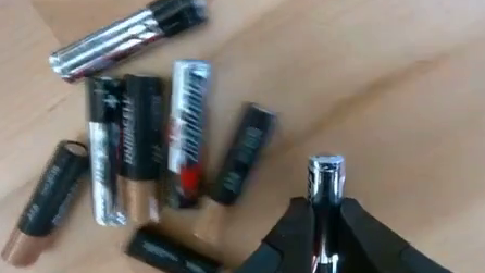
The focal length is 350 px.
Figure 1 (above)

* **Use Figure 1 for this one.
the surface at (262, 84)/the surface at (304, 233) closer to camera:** the surface at (304, 233)
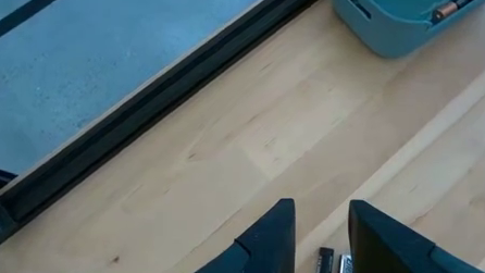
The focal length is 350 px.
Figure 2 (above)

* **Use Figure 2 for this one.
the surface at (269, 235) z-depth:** 7.8 cm
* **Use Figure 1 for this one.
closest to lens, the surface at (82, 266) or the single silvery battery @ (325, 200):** the single silvery battery @ (325, 200)
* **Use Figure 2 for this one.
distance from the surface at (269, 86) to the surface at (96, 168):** 15.1 cm
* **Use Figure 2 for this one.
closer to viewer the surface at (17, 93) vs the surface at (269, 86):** the surface at (269, 86)
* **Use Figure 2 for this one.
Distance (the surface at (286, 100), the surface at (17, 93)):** 135.2 cm
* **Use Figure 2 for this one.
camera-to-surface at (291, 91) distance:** 28.8 cm
